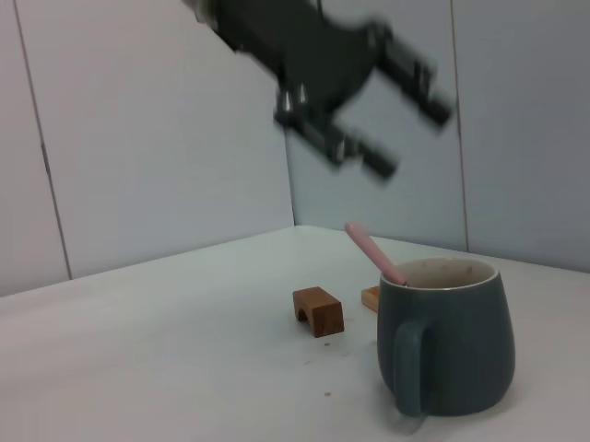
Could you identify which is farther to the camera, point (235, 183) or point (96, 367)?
point (235, 183)

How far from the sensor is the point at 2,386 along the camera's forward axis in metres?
0.49

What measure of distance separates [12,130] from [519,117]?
2.242 ft

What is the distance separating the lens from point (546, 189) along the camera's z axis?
0.63m

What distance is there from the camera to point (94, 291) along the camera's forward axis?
77.4 centimetres

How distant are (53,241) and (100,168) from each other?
0.434 ft

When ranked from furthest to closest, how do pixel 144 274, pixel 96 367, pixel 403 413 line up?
pixel 144 274
pixel 96 367
pixel 403 413

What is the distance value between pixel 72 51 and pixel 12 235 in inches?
11.27

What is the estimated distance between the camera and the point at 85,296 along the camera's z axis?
0.75 meters

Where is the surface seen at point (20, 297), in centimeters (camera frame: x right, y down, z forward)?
(-39.0, 10.5, 78.4)

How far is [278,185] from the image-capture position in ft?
3.42

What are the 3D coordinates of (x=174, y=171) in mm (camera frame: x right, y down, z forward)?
(-212, -85, 937)

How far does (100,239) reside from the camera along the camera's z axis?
2.918ft

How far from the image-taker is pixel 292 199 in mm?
1063

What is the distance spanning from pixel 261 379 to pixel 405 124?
46.1 cm

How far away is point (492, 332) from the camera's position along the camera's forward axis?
1.166 ft

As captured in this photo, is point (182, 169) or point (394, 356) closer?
point (394, 356)

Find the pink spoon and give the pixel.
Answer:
(373,251)
